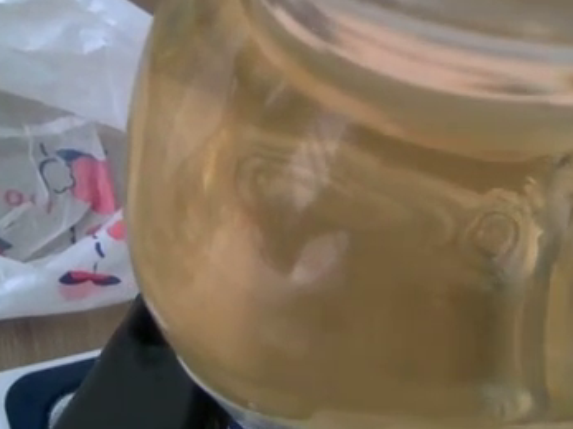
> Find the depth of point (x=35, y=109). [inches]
14.1
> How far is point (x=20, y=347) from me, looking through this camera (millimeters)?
263
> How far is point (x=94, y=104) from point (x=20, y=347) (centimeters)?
17.6
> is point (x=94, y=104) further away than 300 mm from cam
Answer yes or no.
yes
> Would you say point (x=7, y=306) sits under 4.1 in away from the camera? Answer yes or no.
no
